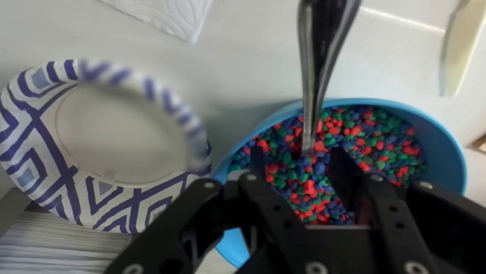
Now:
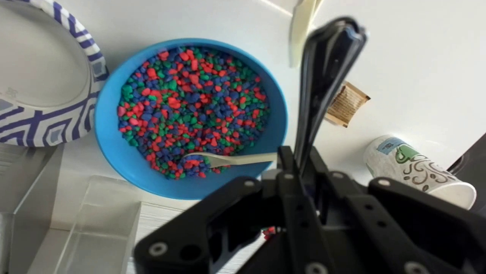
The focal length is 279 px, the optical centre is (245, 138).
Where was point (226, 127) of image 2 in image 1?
hidden
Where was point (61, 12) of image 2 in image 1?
[154, 88]
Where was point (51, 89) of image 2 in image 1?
[148, 165]
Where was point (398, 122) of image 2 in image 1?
out of view
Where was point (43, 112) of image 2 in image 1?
[142, 190]
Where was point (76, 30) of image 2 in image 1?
[172, 106]
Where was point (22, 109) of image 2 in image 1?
[121, 189]
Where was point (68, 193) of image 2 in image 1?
hidden
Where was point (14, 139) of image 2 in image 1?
[117, 227]
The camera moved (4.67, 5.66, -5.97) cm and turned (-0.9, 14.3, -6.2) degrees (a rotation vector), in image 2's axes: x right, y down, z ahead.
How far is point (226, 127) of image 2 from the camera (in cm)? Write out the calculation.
Match in image 1: hidden, so can't triangulate
Depth ≈ 29.0 cm
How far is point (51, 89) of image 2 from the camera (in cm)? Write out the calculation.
Match in image 1: (148, 165)
Lens distortion: small
With the camera's turn undone = (148, 165) rotated by (0.9, -14.3, 6.2) degrees = (58, 148)
Parallax in y = 148 − 89 = 59 px
Pixels from centre = 148 − 138 = 10 px
Depth = (focal length × move down − pixels from centre × move ahead) ÷ parallax = (279 × 5.66 − 10 × (-5.97)) ÷ 59 = (1579.14 − (-59.7)) ÷ 59 = 1638.84 ÷ 59 = 27.8 cm
